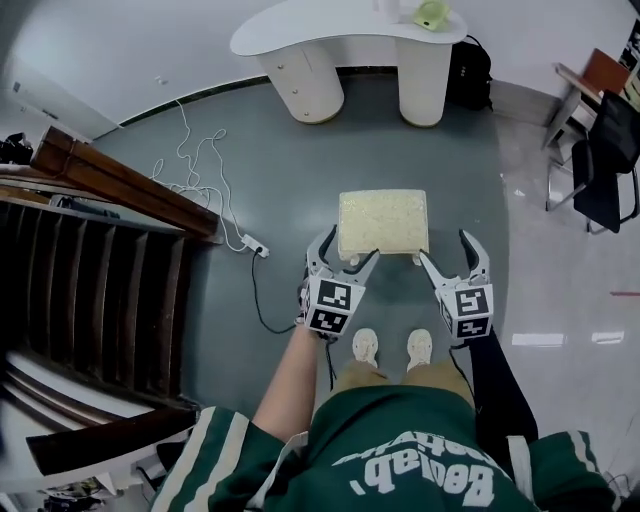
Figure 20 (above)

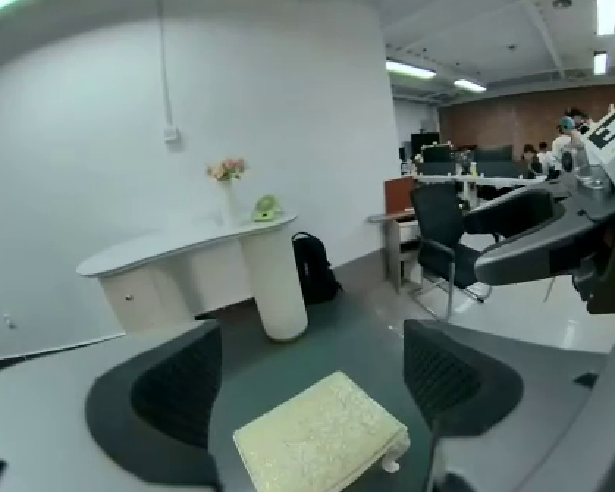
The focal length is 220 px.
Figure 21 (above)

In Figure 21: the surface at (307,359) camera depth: 1.24 m
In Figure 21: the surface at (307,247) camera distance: 1.58 m
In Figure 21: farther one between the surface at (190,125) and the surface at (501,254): the surface at (190,125)
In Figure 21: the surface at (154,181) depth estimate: 1.24 m
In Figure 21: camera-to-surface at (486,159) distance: 2.67 m
